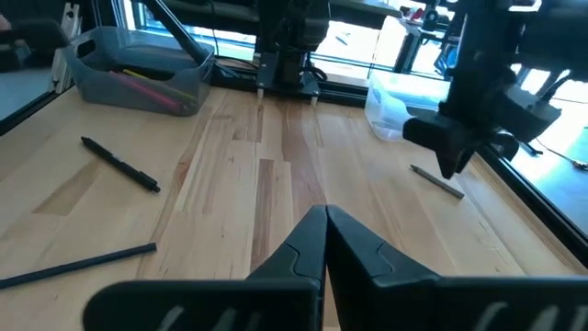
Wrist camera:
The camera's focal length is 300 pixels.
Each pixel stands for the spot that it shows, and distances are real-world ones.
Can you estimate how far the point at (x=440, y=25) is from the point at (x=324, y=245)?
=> 2554 millimeters
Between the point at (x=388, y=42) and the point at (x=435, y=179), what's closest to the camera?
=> The point at (x=435, y=179)
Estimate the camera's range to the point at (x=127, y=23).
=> 551 millimeters
